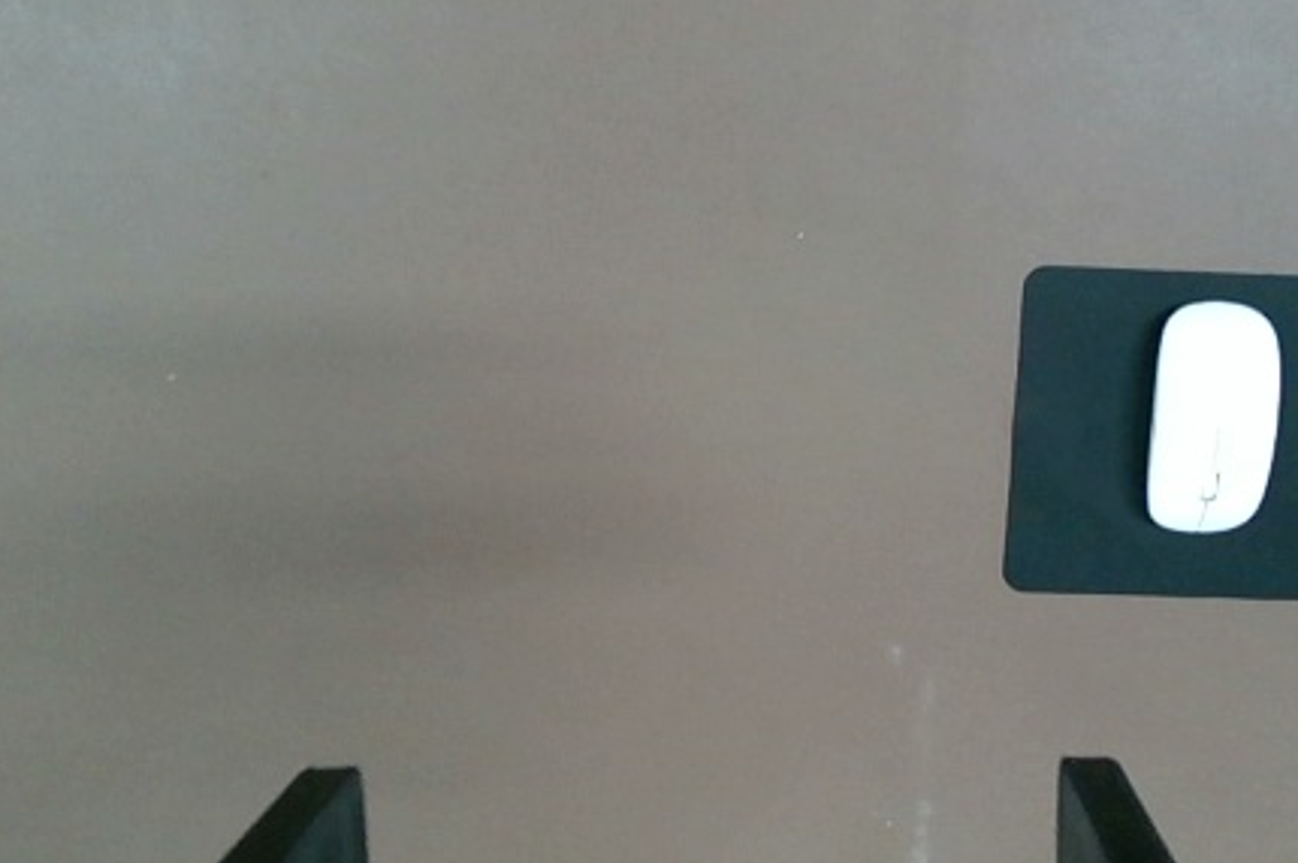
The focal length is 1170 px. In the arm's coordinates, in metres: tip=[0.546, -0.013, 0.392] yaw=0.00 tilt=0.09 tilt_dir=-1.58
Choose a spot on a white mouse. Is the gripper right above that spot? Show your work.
White mouse: pixel (1218, 414)
Spot straight below the gripper: (769, 324)
Offset right in the image ~ 0.212 m
Offset up in the image ~ -0.046 m
Image right, in the arm's axes = (cos(yaw), sin(yaw)) = (cos(0.00), sin(0.00)) = (1.000, 0.000)
Image up, in the arm's axes = (-sin(yaw), cos(yaw)) = (0.000, 1.000)
Move = offset right * image right + offset up * image up = 0.212 * (1.000, 0.000) + (-0.046) * (0.000, 1.000) = (0.212, -0.046) m
New position = tip + move = (0.546, -0.013) + (0.212, -0.046) = (0.758, -0.059) m
Distance to move = sqrt(0.212**2 + (-0.046)**2) = 0.217 m
Lined up (within 0.02 m)? 0.217 >= 0.02, so no
